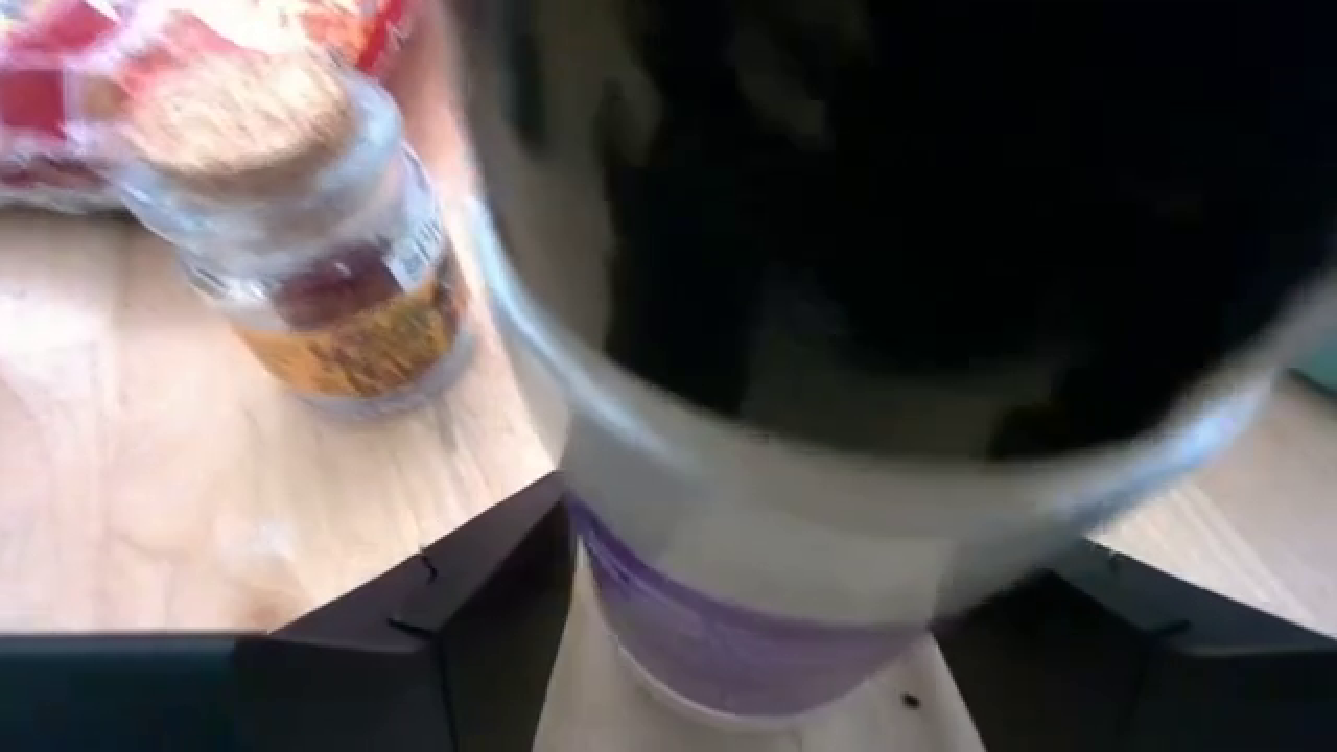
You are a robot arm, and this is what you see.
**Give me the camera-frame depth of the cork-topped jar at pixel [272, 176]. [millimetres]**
It's 92 millimetres away.

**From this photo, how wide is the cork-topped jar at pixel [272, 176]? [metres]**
roughly 0.04 metres

